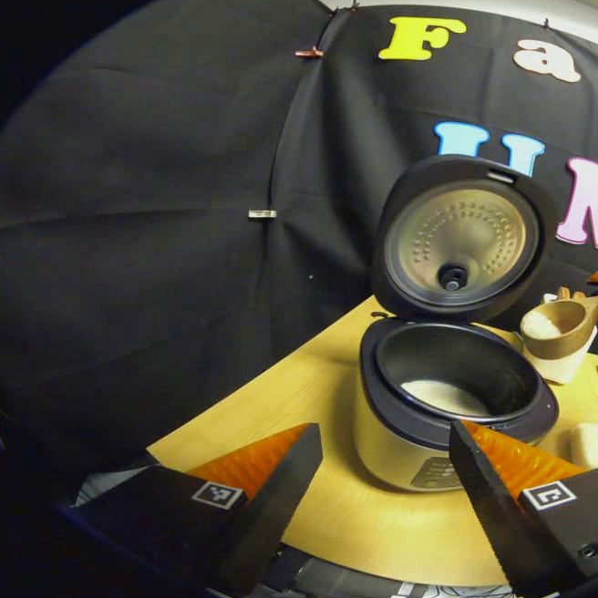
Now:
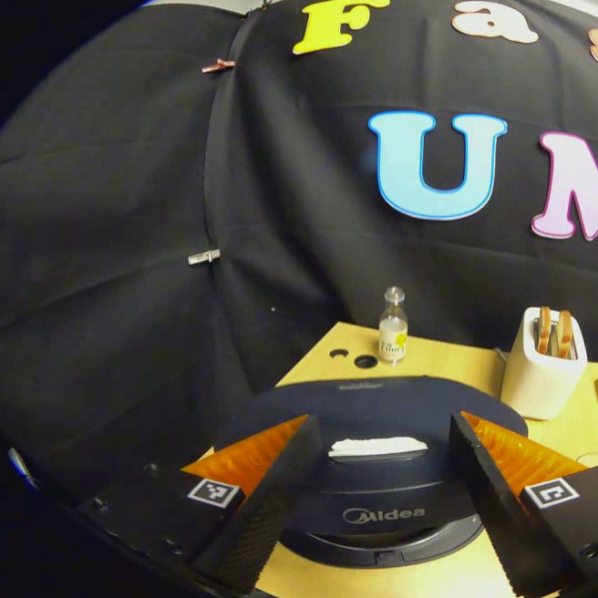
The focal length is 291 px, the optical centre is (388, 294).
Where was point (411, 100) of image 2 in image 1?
[471, 115]
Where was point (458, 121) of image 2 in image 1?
[506, 138]
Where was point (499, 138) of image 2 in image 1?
[536, 156]
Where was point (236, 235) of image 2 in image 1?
[294, 202]
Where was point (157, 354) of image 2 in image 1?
[192, 295]
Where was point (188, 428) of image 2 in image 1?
[199, 380]
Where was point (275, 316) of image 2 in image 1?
[310, 284]
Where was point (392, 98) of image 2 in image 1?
[456, 111]
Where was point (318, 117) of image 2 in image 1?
[392, 115]
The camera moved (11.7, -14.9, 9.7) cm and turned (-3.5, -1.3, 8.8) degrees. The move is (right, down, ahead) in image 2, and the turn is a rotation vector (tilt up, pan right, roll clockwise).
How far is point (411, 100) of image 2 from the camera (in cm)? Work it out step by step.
Same point in image 1: (471, 115)
Lens distortion: too large to triangulate
Depth ≈ 57.0 cm
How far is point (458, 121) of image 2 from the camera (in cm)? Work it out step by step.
Same point in image 1: (506, 138)
Lens distortion: too large to triangulate
Depth ≈ 56.8 cm
